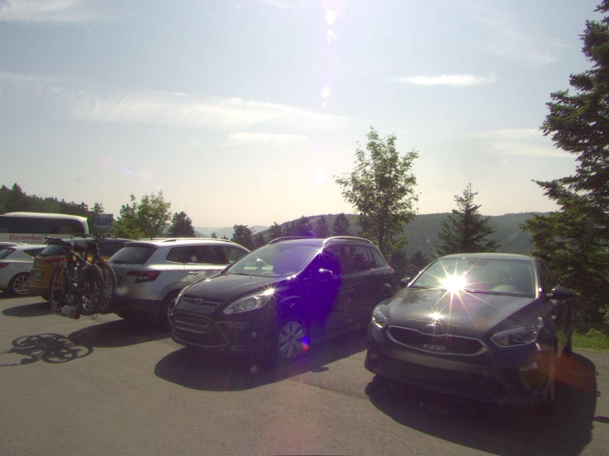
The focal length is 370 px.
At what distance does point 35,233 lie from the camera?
2597 centimetres

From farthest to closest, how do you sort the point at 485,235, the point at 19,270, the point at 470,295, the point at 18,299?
the point at 485,235 → the point at 19,270 → the point at 18,299 → the point at 470,295

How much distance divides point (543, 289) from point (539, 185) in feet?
25.4

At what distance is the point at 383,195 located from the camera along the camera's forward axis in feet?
33.6

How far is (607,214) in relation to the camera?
27.3 feet

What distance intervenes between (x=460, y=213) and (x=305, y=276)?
17197mm

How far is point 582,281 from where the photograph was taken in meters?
9.16

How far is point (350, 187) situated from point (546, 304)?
22.6 ft

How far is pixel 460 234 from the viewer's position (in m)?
20.2

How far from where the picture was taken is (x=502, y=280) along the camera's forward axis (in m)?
5.97

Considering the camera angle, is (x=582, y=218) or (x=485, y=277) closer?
(x=485, y=277)

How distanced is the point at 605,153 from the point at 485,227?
9990mm

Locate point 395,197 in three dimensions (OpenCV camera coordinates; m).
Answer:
(2.33, -0.77, 9.54)

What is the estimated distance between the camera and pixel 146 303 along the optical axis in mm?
6113

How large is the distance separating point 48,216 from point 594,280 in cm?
3096

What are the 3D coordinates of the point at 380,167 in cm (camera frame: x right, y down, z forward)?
(193, -147, 945)

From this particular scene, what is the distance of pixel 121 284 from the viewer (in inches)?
244

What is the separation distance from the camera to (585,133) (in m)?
9.16

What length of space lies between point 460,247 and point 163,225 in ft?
55.0

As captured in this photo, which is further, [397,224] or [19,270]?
[19,270]

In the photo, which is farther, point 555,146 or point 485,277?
point 555,146

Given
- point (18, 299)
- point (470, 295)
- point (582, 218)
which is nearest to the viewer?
point (470, 295)

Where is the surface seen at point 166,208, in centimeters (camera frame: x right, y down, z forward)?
(-821, -109, 2241)
